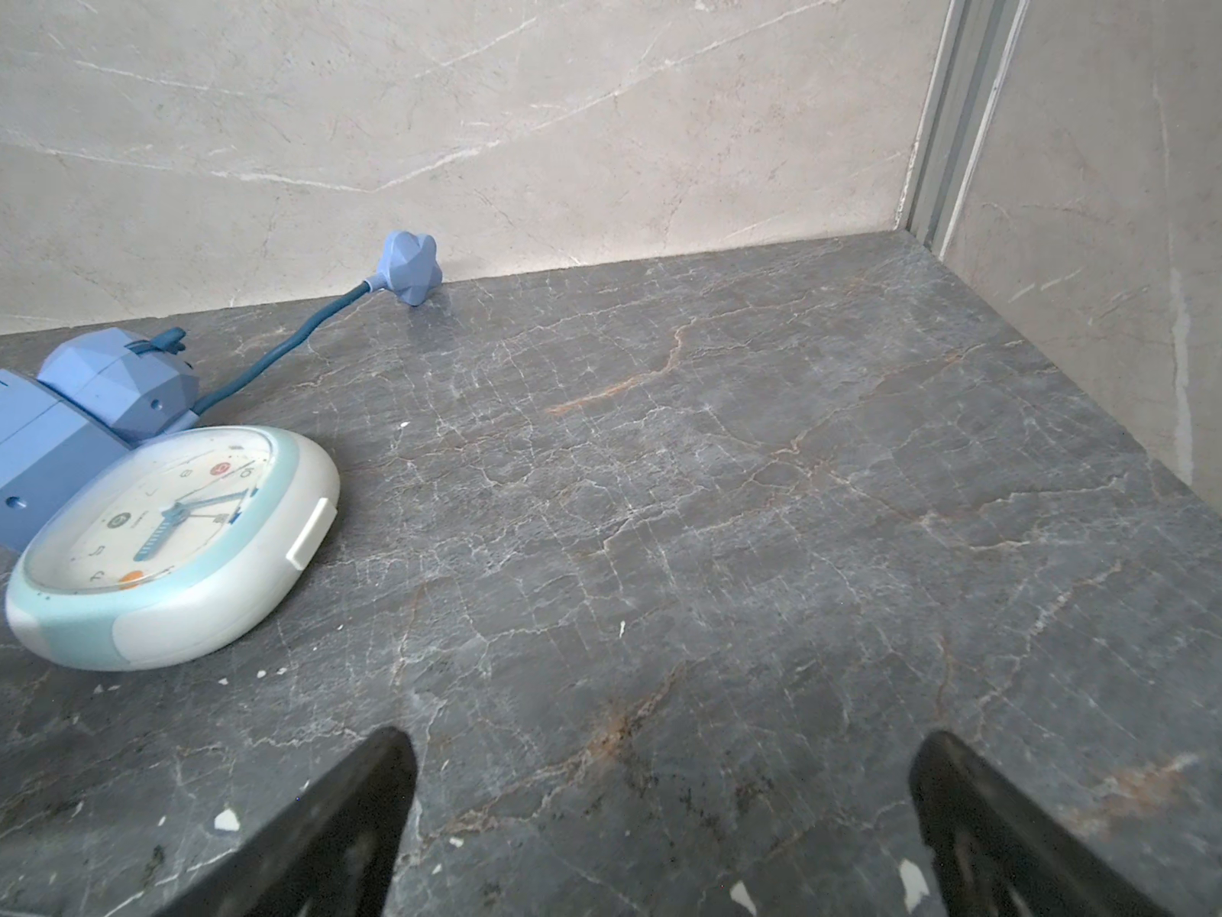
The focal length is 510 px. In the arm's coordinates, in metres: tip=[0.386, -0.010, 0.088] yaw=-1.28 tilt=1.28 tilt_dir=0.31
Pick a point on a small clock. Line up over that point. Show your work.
Small clock: pixel (172, 540)
Where the gripper would land: (674, 860)
Gap right in the picture ≈ -0.189 m
Gap up in the picture ≈ 0.090 m
Picture right, in the arm's axes = (cos(yaw), sin(yaw)) = (cos(-1.28), sin(-1.28)) = (0.287, -0.958)
Picture up, in the arm's axes = (-sin(yaw), cos(yaw)) = (0.958, 0.287)
Move = gap right * picture right + gap up * picture up = -0.189 * (0.287, -0.958) + 0.090 * (0.958, 0.287) = (0.032, 0.207) m
Target = tip + move = (0.386, -0.010) + (0.032, 0.207) = (0.418, 0.197) m
Length of the move = sqrt(0.032^2 + 0.207^2) = 0.209 m
Lined up before the move (within 0.02 m)? 0.209 >= 0.02, so no
